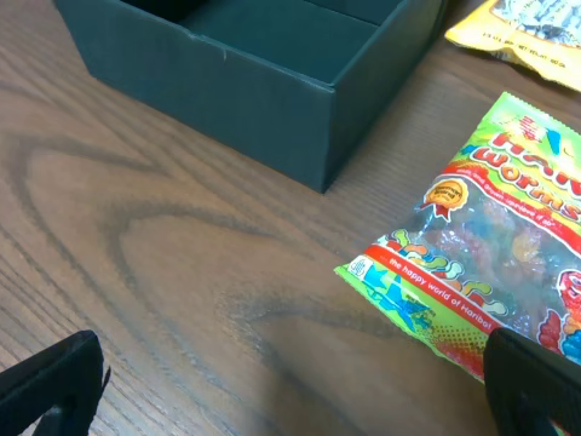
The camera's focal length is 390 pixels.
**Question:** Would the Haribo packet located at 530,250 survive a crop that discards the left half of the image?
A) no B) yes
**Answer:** B)

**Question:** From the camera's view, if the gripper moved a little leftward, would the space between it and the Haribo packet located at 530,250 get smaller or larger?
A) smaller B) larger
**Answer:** B)

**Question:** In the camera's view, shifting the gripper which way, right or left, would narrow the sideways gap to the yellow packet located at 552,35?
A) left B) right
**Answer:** B)

